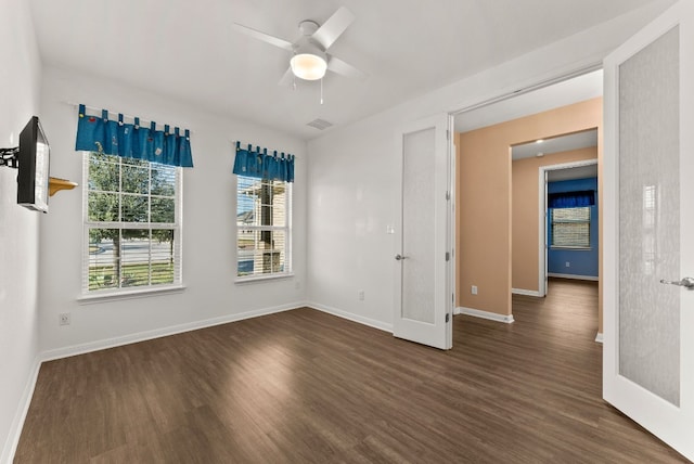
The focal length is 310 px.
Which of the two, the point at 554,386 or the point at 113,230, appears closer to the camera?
the point at 554,386

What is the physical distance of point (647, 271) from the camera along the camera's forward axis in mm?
1988

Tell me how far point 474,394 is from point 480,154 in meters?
3.61

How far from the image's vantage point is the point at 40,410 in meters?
2.11

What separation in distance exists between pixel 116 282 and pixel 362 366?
2.78 m

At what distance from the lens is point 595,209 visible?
8.25m

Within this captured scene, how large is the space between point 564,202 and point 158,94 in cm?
968

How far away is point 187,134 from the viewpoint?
149 inches

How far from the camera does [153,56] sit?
2.82 meters

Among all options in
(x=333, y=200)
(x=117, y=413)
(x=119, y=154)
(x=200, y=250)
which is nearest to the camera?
(x=117, y=413)

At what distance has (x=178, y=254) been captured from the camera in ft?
12.6

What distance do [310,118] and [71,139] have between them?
2616 mm

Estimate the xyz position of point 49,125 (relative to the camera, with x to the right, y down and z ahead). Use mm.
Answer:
(-2812, -1009, 2953)

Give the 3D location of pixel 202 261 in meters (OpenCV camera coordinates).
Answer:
(-1.85, 0.38, 4.00)

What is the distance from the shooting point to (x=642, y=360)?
6.56 feet

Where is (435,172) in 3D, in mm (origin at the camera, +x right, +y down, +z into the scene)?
(952, -637, 3369)

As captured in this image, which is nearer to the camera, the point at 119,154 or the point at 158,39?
the point at 158,39

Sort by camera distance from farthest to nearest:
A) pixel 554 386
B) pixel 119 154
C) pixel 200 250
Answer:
1. pixel 200 250
2. pixel 119 154
3. pixel 554 386

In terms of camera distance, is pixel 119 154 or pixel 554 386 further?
pixel 119 154

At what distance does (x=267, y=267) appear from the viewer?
15.6ft

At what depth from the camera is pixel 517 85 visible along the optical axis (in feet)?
9.27

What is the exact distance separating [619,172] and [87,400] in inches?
161

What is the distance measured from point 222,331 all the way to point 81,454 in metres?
2.14
